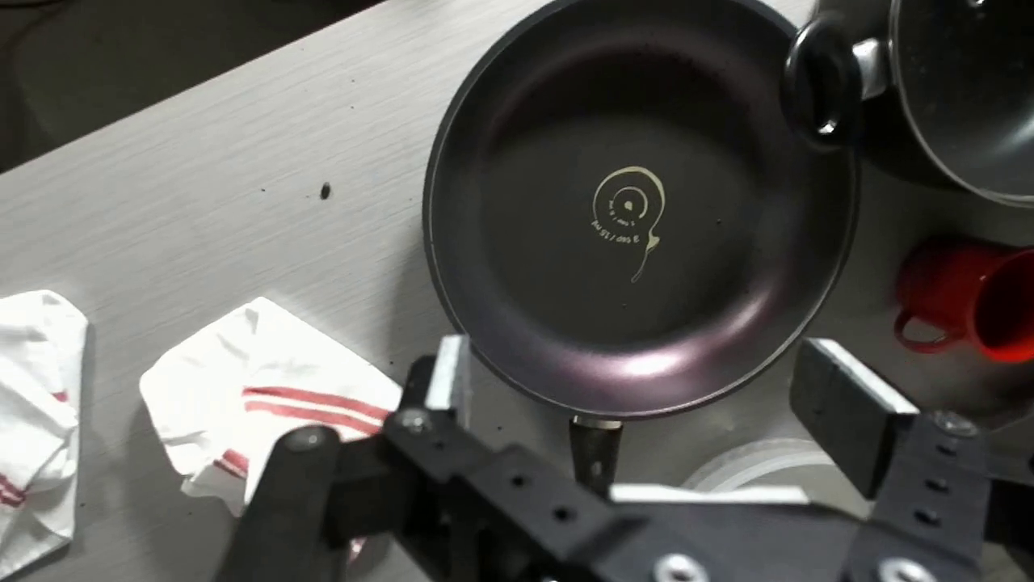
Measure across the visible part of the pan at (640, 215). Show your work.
Actual span: about 30.3 cm
Opposite edges: (511, 30), (768, 364)
Apparent span = sqrt((768 - 511)^2 + (364 - 30)^2) = 421 px
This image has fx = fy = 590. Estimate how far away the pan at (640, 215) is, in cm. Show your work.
Distance = focal length * actual span / apparent span = 590 * 30.3 / 421 = 42.5 cm
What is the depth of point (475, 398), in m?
0.501
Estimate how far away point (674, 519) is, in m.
0.092
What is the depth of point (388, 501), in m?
0.114
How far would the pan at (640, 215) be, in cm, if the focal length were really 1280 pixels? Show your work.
Distance = focal length * actual span / apparent span = 1280 * 30.3 / 421 = 92.1 cm
